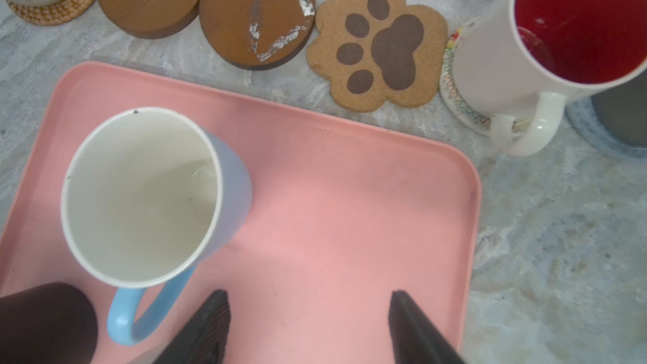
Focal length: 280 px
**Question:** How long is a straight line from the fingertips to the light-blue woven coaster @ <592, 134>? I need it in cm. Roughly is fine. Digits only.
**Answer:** 28

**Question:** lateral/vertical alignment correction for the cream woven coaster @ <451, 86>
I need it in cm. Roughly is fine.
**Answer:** right by 12 / up by 2

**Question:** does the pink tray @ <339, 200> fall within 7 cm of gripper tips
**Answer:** no

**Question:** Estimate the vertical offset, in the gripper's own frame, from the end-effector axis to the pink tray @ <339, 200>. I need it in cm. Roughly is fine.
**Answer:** down by 5

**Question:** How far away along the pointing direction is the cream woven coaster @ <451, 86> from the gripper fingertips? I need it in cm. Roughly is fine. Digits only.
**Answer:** 18

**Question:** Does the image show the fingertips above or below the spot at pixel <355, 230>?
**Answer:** below

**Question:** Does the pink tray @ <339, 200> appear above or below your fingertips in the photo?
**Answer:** above

